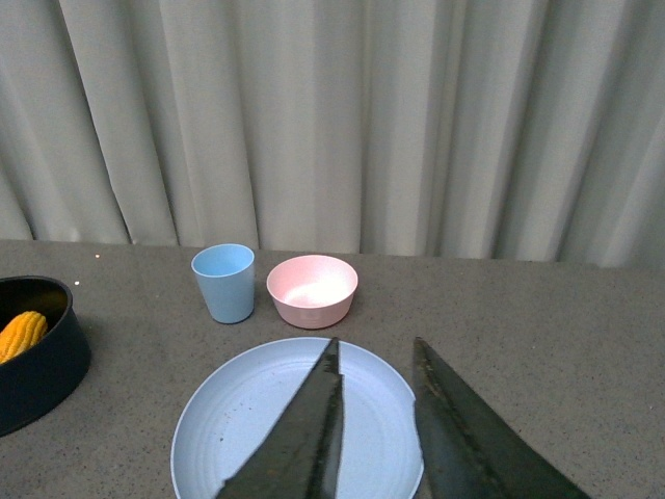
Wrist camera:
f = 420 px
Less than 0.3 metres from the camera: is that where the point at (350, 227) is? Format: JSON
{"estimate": false}
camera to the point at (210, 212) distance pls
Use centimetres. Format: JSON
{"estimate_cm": 67.7}
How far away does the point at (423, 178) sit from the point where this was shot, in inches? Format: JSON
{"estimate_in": 24.8}
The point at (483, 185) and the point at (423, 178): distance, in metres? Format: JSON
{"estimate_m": 0.095}
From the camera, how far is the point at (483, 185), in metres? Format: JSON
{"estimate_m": 0.635}
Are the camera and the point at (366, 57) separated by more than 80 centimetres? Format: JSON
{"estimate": false}
